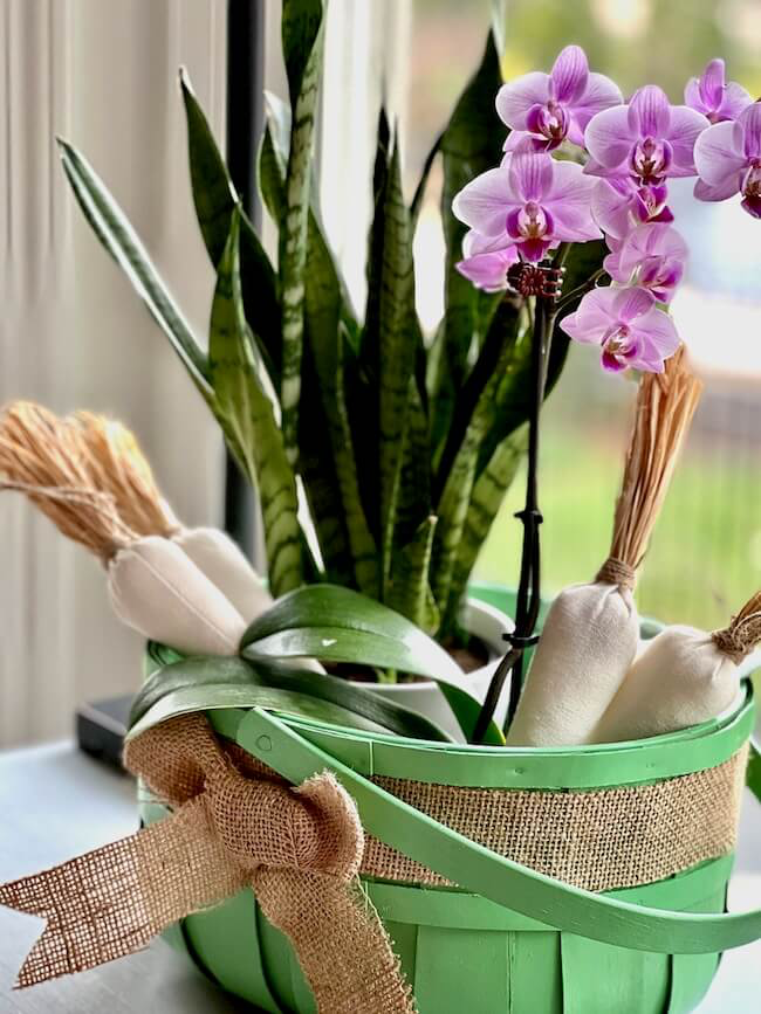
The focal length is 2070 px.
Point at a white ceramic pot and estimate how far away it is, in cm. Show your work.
Position in the image: (478, 677)
Opposite edges: (423, 714), (508, 616)
Size in the image = √((508 − 423)² + (714 − 616)²) = 130 px
True size ≈ 6.6 cm
Distance = focal length × true size ÷ size in the image = 2070 × 6.6 ÷ 130 = 105.1 cm
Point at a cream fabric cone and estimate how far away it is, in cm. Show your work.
Position in the image: (576, 666)
Opposite edges: (537, 745), (616, 585)
Size in the image = √((616 − 537)² + (745 − 585)²) = 178 px
True size ≈ 8.3 cm
Distance = focal length × true size ÷ size in the image = 2070 × 8.3 ÷ 178 = 96.5 cm
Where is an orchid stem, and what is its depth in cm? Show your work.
Position in the image: (529, 528)
Opposite edges: (480, 742), (564, 243)
Size in the image = √((564 − 480)² + (742 − 243)²) = 506 px
True size ≈ 23.3 cm
Distance = focal length × true size ÷ size in the image = 2070 × 23.3 ÷ 506 = 95.3 cm
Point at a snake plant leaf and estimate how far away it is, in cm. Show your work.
Position in the image: (323, 386)
Opposite edges: (278, 98), (362, 590)
Size in the image = √((362 − 278)² + (590 − 98)²) = 499 px
True size ≈ 27.0 cm
Distance = focal length × true size ÷ size in the image = 2070 × 27.0 ÷ 499 = 112.0 cm
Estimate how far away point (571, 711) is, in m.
0.962
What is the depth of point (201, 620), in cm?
104.4
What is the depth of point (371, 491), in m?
1.135
